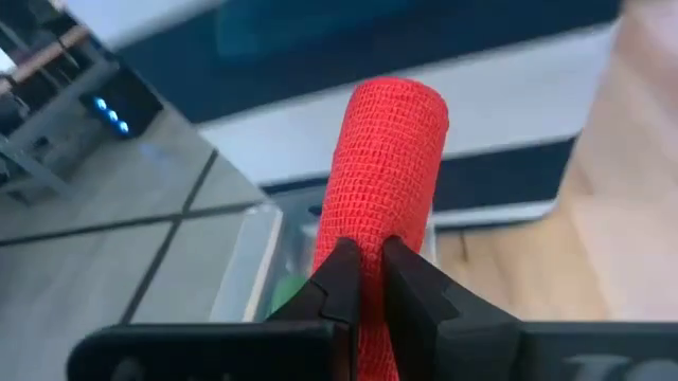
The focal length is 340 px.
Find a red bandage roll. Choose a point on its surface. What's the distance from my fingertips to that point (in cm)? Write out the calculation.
Where the fingertips would meet: pixel (373, 253), depth ≈ 11.0 cm
Red bandage roll: pixel (394, 128), depth ≈ 11.4 cm
Forward = object depth - fingertip depth = 11.4 - 11.0 = 0.4 cm
Right of the fingertips ≈ 0.7 cm
Down from the fingertips ≈ -4.1 cm
Total distance = √(forward² + right² + down²) = √(0.4² + 0.7² + (-4.1)²) = 4.2 cm
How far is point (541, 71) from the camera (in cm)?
16.8
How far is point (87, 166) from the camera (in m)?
2.838
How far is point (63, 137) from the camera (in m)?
3.034
